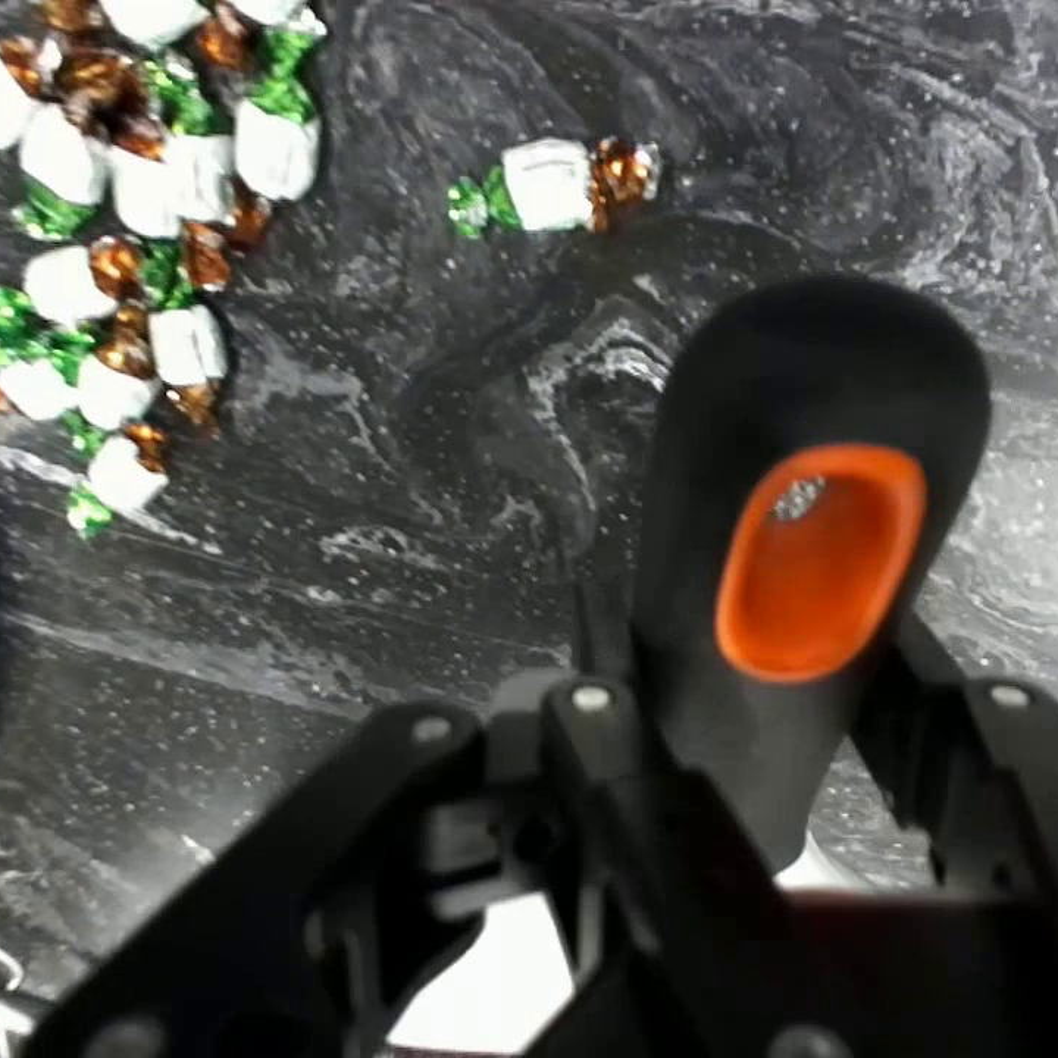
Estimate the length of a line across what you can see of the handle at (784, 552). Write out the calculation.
Physical size ~ 3.9 cm
Endpoints: (645, 488), (907, 610)
Apparent size = sqrt((907 - 645)**2 + (610 - 488)**2) = 289 px
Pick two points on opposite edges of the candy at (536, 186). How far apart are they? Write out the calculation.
Physical size ~ 5.4 cm
Endpoints: (448, 191), (658, 181)
Apparent size = sqrt((658 - 448)**2 + (191 - 181)**2) = 210 px
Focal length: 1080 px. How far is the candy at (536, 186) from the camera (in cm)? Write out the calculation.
Distance = focal length * physical size / apparent size = 1080 * 5.4 / 210 = 27.8 cm
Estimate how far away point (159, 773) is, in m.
0.43
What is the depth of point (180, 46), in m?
0.27
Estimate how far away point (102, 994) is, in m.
0.08
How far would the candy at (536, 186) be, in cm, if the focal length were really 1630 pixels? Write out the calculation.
Distance = focal length * physical size / apparent size = 1630 * 5.4 / 210 = 41.9 cm
